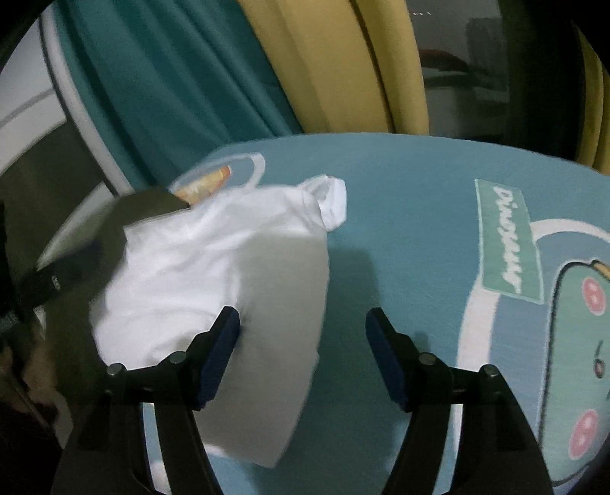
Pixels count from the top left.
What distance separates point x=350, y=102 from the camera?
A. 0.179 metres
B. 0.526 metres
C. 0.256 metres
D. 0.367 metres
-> D
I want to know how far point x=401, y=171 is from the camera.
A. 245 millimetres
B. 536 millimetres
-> A
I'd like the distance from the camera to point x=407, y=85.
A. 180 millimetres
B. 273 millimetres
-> B
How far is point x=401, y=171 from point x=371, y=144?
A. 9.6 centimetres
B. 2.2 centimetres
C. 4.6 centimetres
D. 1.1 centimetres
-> A
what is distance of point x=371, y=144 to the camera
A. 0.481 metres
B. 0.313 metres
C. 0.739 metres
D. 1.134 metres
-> B
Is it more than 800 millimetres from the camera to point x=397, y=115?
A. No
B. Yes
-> A
